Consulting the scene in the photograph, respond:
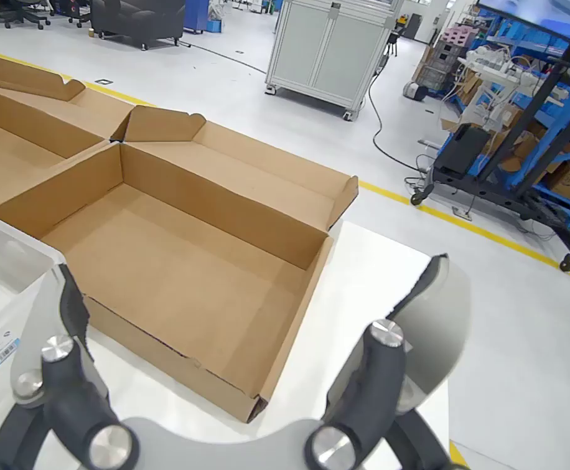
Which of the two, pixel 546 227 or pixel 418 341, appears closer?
pixel 418 341

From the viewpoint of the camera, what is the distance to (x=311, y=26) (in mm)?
2586

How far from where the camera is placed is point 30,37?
2.757 meters

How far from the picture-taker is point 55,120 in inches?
15.96

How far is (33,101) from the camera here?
454mm

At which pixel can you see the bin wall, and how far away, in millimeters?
[4,252], 230 millimeters

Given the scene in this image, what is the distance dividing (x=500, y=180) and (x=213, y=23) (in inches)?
191.37

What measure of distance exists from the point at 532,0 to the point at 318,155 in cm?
142.0

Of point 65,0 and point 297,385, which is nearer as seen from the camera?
point 297,385

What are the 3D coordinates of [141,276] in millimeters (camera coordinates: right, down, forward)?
(-171, 50, 327)

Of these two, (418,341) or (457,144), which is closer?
(418,341)

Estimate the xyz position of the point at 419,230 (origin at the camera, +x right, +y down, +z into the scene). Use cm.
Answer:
(75.2, -2.0, 182.1)

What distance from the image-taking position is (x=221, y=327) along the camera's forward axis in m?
0.314

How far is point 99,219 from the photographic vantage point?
36.9 cm

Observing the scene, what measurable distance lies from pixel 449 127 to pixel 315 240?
372.2 centimetres

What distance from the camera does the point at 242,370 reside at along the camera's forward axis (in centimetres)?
28.8

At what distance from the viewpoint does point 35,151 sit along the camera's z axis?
16.91 inches

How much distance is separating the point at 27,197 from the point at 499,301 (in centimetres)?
186.4
